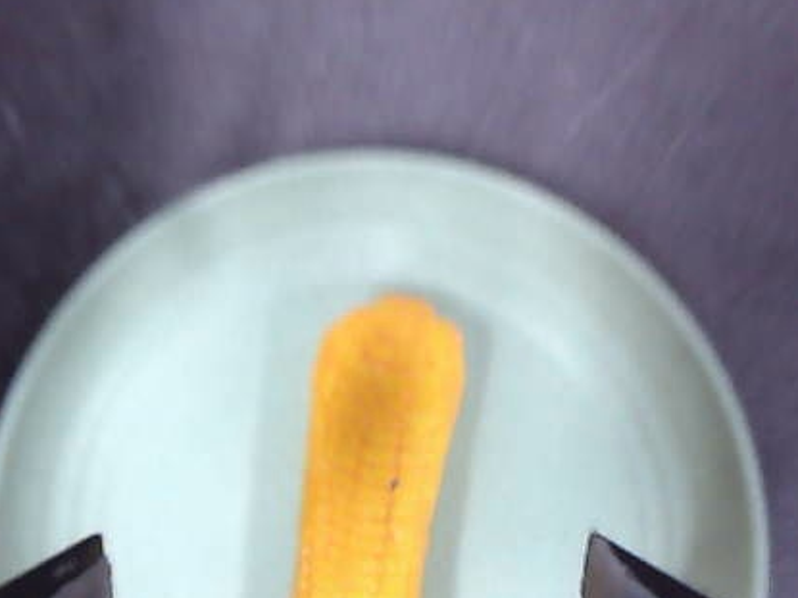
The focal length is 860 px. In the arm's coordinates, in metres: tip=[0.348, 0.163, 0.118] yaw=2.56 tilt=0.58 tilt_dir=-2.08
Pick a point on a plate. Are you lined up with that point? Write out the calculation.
Plate: at (150, 429)
Spot straight below the gripper: (359, 563)
Error right in the image ≈ -0.062 m
Error up in the image ≈ 0.038 m
Image right, in the arm's axes = (cos(yaw), sin(yaw)) = (cos(2.56), sin(2.56)) = (-0.836, 0.549)
Image up, in the arm's axes = (-sin(yaw), cos(yaw)) = (-0.549, -0.836)
Move = error right * image right + error up * image up = -0.062 * (-0.836, 0.549) + 0.038 * (-0.549, -0.836) = (0.031, -0.066) m
Goal = tip + move = (0.348, 0.163) + (0.031, -0.066) = (0.379, 0.097) m
Distance to move = sqrt(0.031^2 + (-0.066)^2) = 0.073 m
Lined up (within 0.02 m)? 0.073 >= 0.02, so no
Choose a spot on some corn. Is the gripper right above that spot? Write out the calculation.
Corn: at (391, 372)
Spot straight below the gripper: (359, 563)
Error right in the image ≈ 0.008 m
Error up in the image ≈ 0.047 m
Image right, in the arm's axes = (cos(yaw), sin(yaw)) = (cos(2.56), sin(2.56)) = (-0.836, 0.549)
Image up, in the arm's axes = (-sin(yaw), cos(yaw)) = (-0.549, -0.836)
Move = error right * image right + error up * image up = 0.008 * (-0.836, 0.549) + 0.047 * (-0.549, -0.836) = (-0.032, -0.035) m
Goal = tip + move = (0.348, 0.163) + (-0.032, -0.035) = (0.316, 0.128) m
Distance to move = sqrt((-0.032)^2 + (-0.035)^2) = 0.047 m
Lined up (within 0.02 m)? 0.047 >= 0.02, so no
